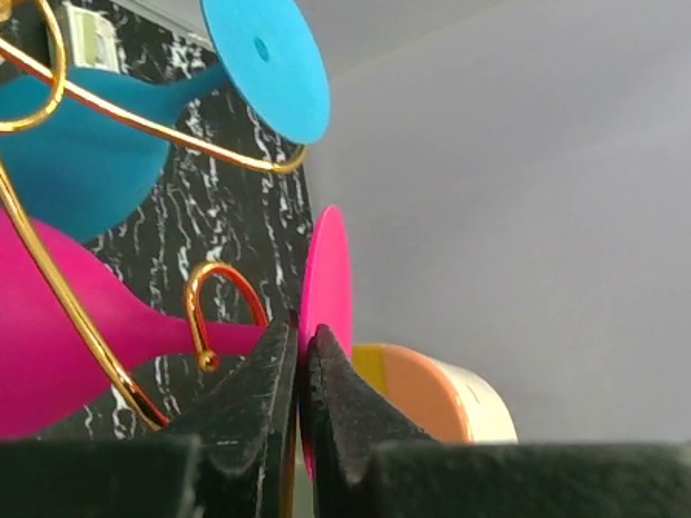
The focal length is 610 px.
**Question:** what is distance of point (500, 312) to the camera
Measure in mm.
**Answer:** 812 mm

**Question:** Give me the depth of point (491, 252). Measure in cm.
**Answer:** 82.4 cm

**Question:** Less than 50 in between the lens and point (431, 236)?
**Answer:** Yes

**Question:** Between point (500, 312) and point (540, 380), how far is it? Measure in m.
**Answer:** 0.098 m

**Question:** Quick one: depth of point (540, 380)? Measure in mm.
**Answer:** 780 mm

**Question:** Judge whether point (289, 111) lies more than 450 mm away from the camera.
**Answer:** No

